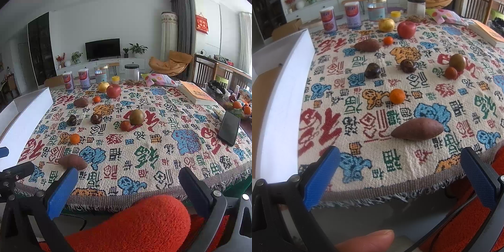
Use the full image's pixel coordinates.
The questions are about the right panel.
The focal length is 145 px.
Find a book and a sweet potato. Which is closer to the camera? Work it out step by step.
Book: at (490, 34), depth: about 49.7 cm
Sweet potato: at (417, 129), depth: about 22.8 cm
Depths: 22.8 < 49.7
Closer to the camera: sweet potato
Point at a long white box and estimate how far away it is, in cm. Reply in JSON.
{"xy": [284, 95], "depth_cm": 21.9}
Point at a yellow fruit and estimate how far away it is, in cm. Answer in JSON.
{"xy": [386, 24], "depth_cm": 48.5}
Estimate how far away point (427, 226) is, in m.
0.568
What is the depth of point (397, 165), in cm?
22.3
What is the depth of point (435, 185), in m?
0.214
